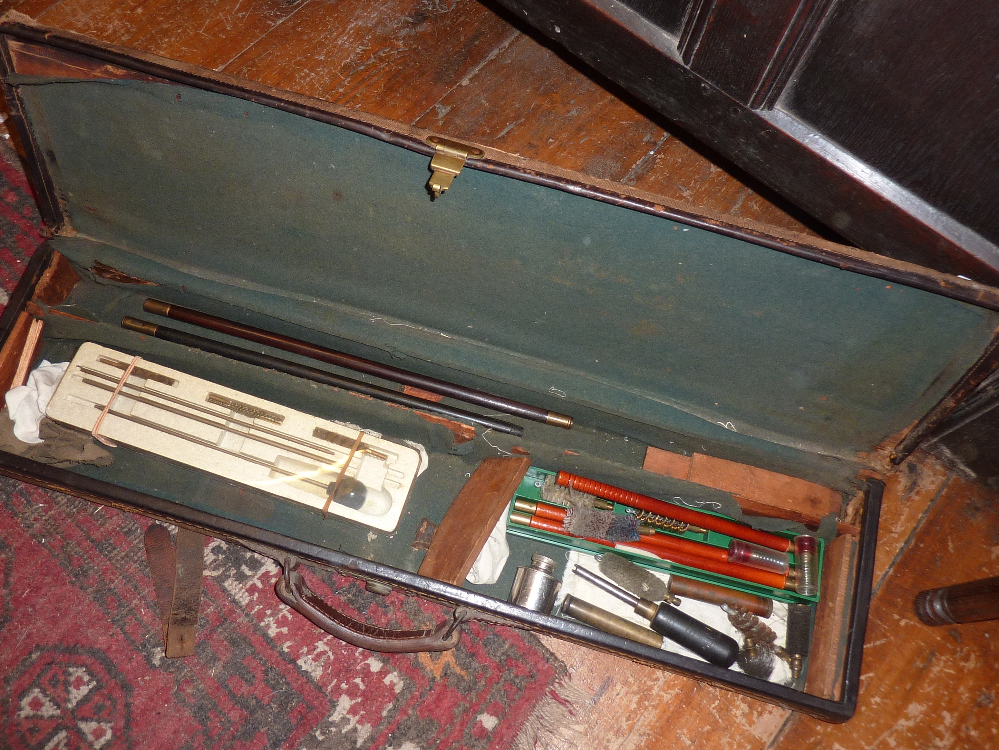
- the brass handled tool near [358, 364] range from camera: 70.4 cm
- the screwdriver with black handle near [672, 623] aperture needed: 2.5 cm
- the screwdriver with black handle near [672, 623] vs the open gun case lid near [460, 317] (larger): the open gun case lid
